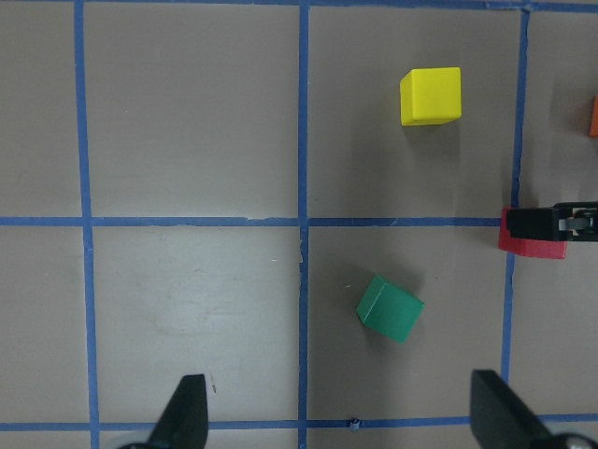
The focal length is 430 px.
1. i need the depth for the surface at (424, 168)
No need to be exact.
Somewhere near 49 cm.
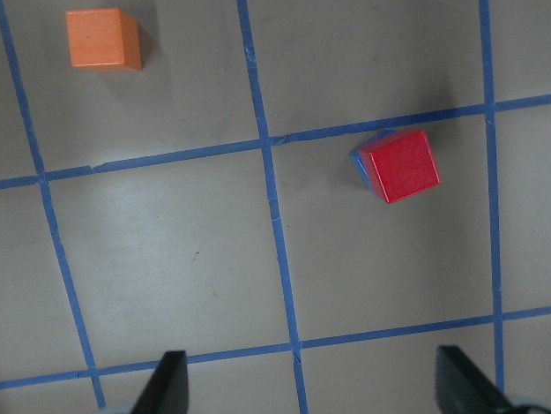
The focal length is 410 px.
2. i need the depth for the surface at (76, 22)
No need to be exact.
Somewhere near 37 cm.
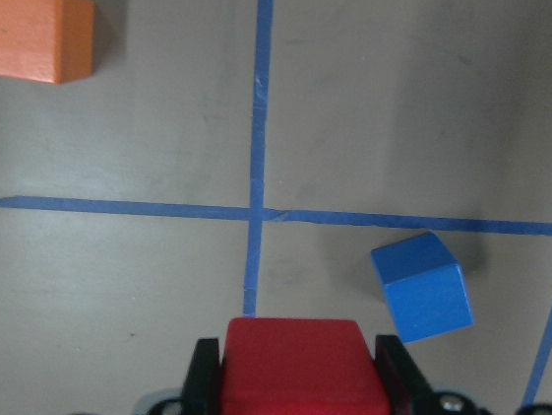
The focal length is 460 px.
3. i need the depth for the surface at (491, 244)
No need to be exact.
Somewhere near 34 cm.
